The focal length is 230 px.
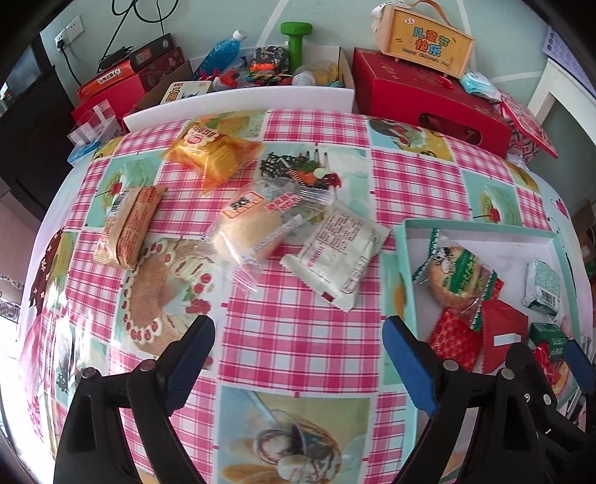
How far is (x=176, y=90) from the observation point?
0.334 metres

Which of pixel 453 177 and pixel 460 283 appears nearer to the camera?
pixel 460 283

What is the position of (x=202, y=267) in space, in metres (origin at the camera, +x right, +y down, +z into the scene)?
(-0.084, 0.010, 0.190)

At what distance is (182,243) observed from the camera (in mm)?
200

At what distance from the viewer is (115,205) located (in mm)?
179

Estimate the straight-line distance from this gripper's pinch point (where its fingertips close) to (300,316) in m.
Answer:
0.044

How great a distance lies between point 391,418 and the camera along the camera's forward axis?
13.6cm

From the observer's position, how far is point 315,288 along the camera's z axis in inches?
6.70

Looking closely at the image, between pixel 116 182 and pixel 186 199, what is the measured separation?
5.33 inches

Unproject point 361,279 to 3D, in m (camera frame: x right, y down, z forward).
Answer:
(0.049, 0.018, 0.171)

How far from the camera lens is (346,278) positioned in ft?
0.550

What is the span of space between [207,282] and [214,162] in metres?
0.107

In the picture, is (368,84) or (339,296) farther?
(368,84)

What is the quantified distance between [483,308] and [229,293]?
0.211 metres

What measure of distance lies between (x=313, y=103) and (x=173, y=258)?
270 mm

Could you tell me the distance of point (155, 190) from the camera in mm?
204

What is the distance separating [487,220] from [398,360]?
236 mm

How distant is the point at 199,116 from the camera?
0.874ft

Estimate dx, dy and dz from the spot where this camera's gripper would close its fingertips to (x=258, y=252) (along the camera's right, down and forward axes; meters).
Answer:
(-0.026, -0.037, 0.023)

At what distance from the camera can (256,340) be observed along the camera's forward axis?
0.166m

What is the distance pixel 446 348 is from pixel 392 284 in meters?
0.074

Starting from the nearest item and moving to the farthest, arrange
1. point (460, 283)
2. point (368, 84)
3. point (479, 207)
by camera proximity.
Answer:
point (460, 283), point (479, 207), point (368, 84)

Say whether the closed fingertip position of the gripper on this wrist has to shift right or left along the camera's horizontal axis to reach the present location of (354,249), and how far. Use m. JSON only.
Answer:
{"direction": "right", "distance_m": 0.045}

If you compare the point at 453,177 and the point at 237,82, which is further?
the point at 237,82

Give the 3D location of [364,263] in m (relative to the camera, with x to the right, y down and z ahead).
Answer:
(0.052, 0.005, 0.172)

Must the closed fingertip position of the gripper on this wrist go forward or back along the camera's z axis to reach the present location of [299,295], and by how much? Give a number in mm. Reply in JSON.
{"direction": "forward", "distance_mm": 50}

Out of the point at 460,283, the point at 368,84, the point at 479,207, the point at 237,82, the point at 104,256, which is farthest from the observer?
the point at 237,82
